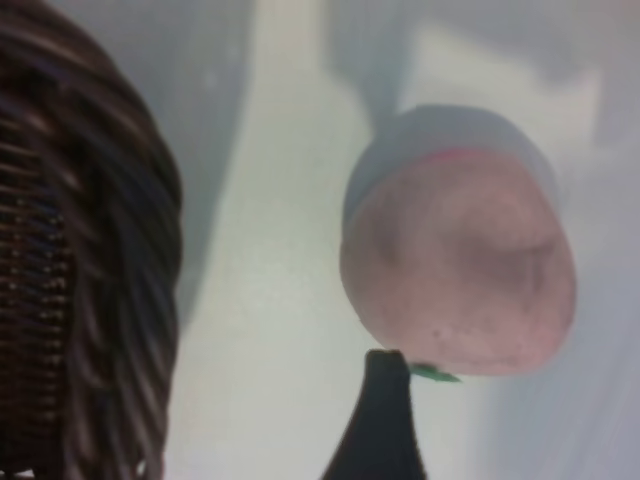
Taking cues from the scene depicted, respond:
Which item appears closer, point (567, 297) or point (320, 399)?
point (567, 297)

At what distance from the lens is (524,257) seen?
0.139 m

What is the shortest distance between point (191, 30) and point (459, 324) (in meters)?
0.112

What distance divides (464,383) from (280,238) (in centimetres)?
8.0

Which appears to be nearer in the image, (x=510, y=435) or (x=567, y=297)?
(x=567, y=297)

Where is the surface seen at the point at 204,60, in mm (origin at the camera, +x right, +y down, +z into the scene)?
(-35, -49, 151)

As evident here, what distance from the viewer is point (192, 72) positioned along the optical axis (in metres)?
0.152

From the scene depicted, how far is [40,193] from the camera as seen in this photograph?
158 mm

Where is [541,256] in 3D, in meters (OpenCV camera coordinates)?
(0.059, 0.008, 0.140)

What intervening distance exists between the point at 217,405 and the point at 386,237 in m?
0.087

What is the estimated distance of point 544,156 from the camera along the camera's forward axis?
0.157 meters

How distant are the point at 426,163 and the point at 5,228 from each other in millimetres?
129

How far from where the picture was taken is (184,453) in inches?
7.22

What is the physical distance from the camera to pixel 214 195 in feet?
0.527

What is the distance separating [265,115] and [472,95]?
6.2 centimetres

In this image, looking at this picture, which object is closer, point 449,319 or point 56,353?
point 449,319

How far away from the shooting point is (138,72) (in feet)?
0.499

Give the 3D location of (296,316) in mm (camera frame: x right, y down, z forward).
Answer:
(-9, 29, 170)

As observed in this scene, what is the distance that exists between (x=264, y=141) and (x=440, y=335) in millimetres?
77

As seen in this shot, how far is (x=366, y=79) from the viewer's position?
152mm

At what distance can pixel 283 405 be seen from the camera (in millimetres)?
178
